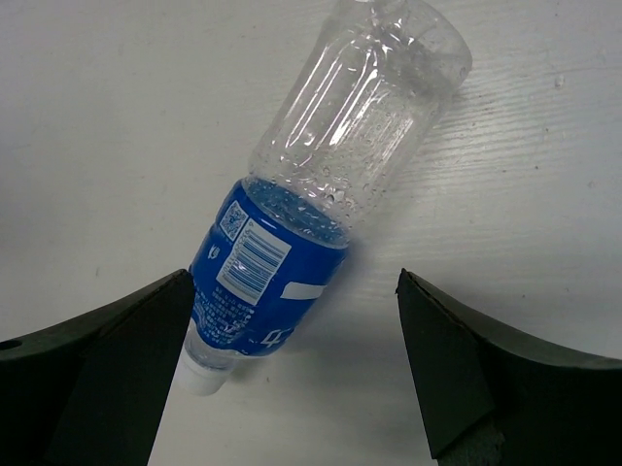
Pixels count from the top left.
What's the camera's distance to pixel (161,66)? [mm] 240 mm
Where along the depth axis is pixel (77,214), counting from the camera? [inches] 10.6 in
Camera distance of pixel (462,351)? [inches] 3.5 in
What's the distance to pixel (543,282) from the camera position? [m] 0.181 m
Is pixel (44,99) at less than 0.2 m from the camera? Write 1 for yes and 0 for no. 0
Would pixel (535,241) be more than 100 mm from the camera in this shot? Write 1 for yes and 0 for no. 1
